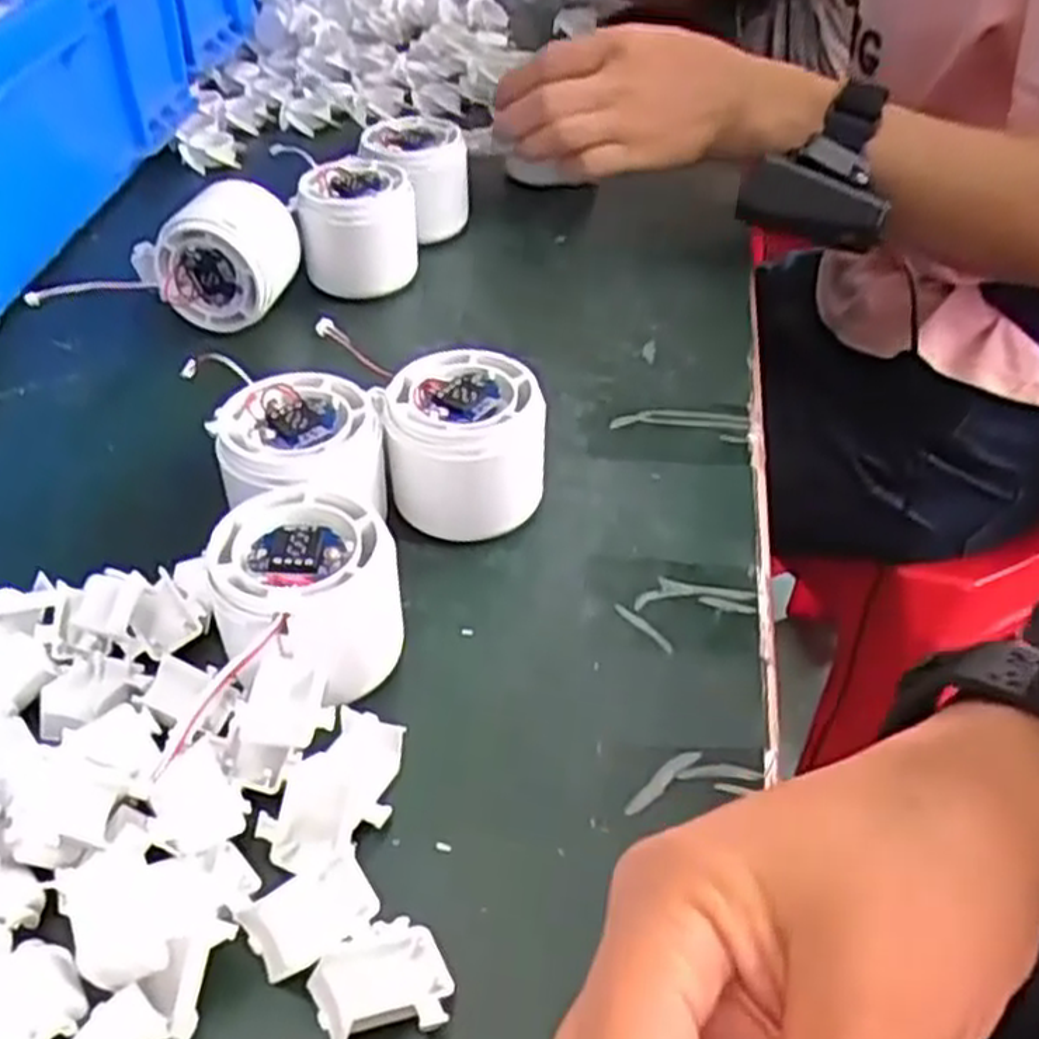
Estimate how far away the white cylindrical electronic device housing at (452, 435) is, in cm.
37.5
